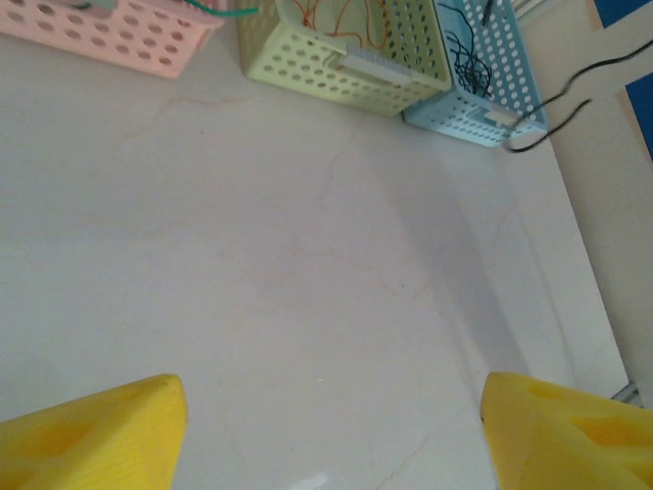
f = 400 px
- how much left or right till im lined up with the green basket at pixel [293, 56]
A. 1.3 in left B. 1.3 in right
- A
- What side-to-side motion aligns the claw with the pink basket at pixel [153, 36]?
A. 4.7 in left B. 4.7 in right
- A
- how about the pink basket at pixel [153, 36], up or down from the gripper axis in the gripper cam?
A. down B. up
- B
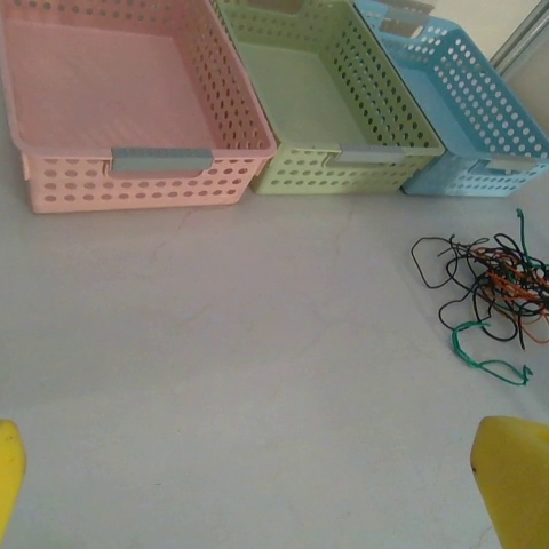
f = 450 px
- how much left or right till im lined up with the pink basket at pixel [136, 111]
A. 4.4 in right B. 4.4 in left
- B
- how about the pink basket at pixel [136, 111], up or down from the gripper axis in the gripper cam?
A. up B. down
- A
